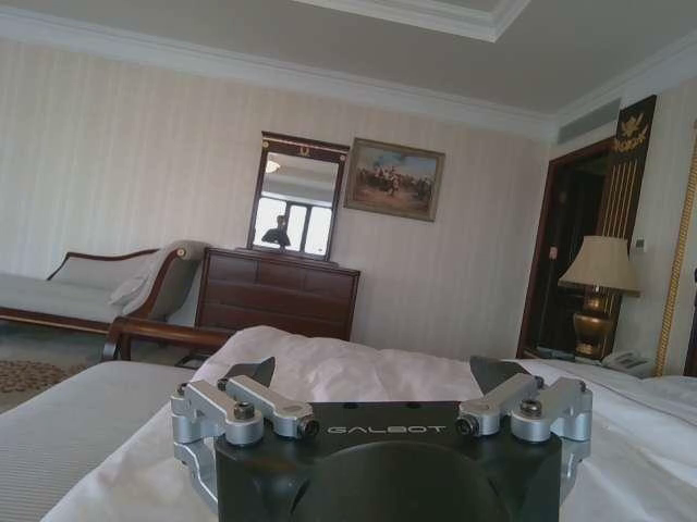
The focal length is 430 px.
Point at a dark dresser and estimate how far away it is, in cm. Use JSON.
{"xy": [251, 288], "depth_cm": 317.2}
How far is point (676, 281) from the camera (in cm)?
227.7
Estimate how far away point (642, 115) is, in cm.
271.9
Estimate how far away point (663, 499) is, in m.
0.776
